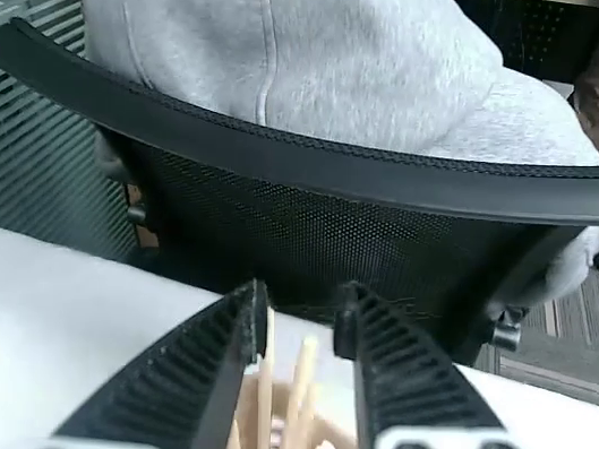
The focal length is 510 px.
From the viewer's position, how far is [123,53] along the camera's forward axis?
0.371 meters

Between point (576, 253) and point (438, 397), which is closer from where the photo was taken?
point (438, 397)

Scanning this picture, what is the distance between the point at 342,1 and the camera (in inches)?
13.36

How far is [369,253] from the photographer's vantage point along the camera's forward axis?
451mm

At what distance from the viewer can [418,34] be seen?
13.83 inches

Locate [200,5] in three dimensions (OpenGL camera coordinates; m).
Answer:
(-0.067, 0.150, -0.349)

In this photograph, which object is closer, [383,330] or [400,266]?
[383,330]

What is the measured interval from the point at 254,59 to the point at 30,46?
0.548 ft

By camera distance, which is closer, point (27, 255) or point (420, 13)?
point (420, 13)

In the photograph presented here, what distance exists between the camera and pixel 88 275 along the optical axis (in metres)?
0.451

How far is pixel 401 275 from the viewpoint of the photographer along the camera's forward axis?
1.573ft

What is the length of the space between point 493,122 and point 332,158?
5.87 inches

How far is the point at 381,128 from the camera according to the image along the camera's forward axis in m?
0.363

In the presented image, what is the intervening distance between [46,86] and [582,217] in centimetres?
35.6

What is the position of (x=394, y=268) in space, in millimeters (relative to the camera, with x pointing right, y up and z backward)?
(87, -41, -469)

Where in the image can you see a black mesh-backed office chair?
(357, 226)

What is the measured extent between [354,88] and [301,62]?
41 millimetres

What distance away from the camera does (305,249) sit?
1.532 feet
